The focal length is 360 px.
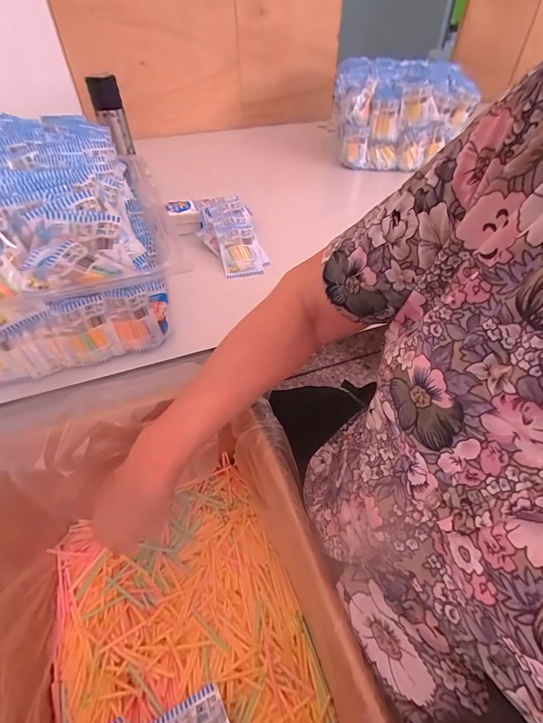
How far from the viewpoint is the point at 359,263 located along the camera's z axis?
27.8 centimetres

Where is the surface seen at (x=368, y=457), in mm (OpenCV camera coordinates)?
(73, 73, 271)

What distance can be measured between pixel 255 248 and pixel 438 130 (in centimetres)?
62.8

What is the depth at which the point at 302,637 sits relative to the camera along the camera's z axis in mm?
375

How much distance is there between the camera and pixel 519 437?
7.02 inches

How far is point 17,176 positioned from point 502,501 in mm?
521

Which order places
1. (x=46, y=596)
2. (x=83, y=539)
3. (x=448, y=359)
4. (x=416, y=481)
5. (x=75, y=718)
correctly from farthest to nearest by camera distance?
(x=83, y=539), (x=46, y=596), (x=75, y=718), (x=416, y=481), (x=448, y=359)

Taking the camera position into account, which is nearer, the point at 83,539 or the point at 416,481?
the point at 416,481

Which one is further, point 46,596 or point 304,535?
point 46,596

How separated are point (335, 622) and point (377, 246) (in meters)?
0.28

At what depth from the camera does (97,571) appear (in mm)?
442

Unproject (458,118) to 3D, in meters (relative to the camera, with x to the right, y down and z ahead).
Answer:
(0.450, -0.586, 0.861)

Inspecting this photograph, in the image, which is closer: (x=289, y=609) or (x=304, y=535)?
(x=304, y=535)

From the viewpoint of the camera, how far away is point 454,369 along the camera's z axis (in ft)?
0.67

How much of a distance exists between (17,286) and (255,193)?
1.50 m

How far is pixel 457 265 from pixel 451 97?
868 millimetres

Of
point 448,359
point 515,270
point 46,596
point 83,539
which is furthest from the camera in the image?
point 83,539

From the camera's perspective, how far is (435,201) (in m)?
0.23

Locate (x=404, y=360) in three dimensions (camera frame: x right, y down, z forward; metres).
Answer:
(0.092, -0.001, 0.247)

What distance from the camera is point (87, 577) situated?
435 mm

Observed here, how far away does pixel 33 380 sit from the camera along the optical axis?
1.440ft

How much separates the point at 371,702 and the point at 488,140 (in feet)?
1.16

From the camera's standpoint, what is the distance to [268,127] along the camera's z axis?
4.796 feet
